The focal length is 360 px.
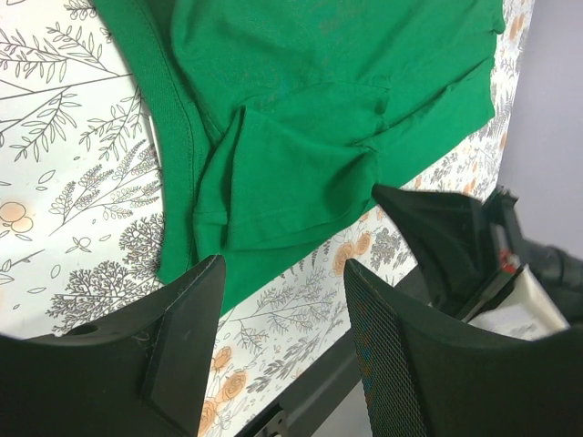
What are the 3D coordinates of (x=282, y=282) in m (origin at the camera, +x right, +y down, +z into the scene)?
(-0.001, 0.056, 0.331)

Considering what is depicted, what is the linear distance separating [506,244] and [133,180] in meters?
0.238

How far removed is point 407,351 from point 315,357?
37.0cm

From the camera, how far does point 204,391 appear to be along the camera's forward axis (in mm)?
120

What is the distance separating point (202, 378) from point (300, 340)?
10.94 inches

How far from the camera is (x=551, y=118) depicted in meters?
0.757

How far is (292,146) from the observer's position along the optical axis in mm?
262

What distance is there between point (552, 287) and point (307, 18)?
24.7 centimetres

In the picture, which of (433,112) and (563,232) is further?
(563,232)

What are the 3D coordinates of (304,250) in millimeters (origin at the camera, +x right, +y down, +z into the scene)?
(18, 26, 319)

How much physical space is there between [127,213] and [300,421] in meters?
0.353

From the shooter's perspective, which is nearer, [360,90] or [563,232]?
[360,90]

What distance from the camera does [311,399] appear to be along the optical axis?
1.432ft

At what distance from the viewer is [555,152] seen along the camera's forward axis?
0.778 metres

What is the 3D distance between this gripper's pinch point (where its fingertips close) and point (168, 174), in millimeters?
104

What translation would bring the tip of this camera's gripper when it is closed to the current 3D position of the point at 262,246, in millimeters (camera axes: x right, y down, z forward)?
(-15, 1, 121)

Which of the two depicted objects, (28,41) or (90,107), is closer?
(28,41)

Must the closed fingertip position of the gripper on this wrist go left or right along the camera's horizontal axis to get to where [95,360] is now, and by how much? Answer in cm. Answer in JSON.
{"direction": "left", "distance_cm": 2.6}

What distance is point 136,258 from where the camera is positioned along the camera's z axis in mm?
217

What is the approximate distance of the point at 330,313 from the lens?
41.3 centimetres

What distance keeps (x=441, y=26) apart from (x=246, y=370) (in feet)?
1.386

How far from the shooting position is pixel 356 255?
42.2cm

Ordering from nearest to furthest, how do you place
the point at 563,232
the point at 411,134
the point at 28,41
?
the point at 28,41
the point at 411,134
the point at 563,232

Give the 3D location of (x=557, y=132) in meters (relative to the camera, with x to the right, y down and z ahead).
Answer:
(0.588, -0.193, 0.760)

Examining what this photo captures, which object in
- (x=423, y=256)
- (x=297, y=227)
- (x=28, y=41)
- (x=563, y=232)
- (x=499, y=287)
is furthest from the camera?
(x=563, y=232)

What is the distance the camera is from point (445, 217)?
0.903ft

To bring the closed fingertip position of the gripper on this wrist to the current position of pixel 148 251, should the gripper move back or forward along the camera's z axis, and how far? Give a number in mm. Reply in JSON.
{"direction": "forward", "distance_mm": 72}
